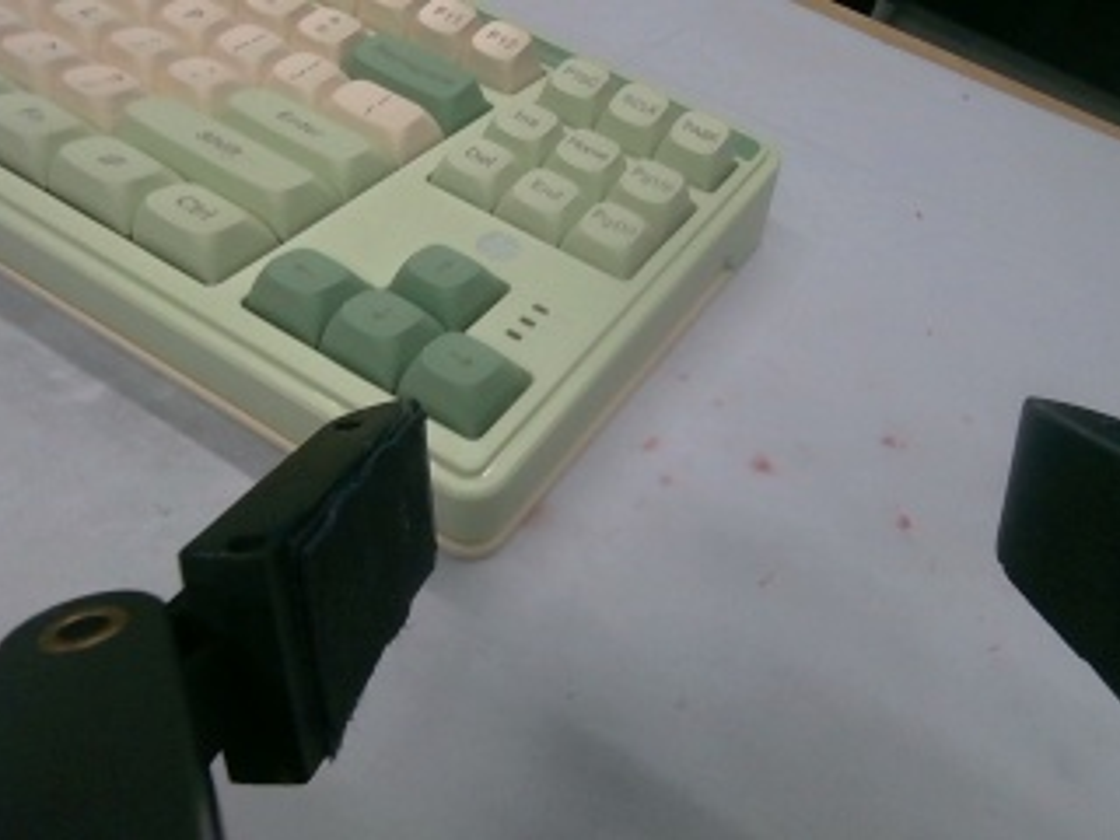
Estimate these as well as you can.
[request] Work out how far the green spacebar at 190,141 is from the camera's viewpoint. (in cm) A rough figure will do. Say it as you would aloud.
[reply] seventeen centimetres
[request] What depth would a depth sensor at the camera report for the keyboard (cm)? A rough figure will do. Say it as you would aloud.
[reply] eighteen centimetres
[request] Measure longest side of the green spacebar at 190,141. (in cm) A rough figure will do. Say it as you would aloud.
[reply] five centimetres
